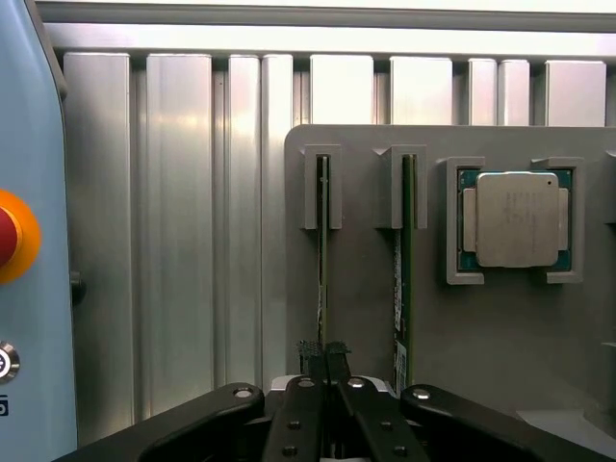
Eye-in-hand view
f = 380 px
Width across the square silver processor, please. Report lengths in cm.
3.8 centimetres
